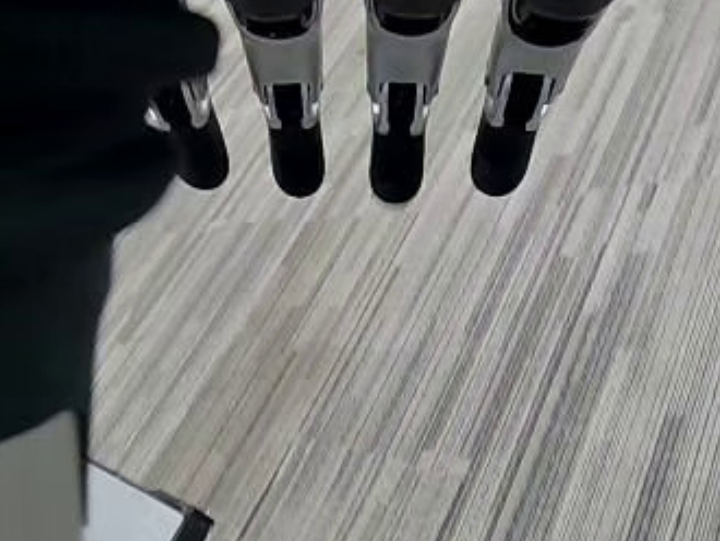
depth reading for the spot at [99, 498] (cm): 93.6
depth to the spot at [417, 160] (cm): 18.7
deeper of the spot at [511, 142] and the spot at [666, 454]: spot at [666, 454]
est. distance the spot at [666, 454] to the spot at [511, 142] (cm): 56.6
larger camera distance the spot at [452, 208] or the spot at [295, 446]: spot at [452, 208]
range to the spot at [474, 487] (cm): 73.2
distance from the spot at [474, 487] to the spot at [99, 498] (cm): 54.5
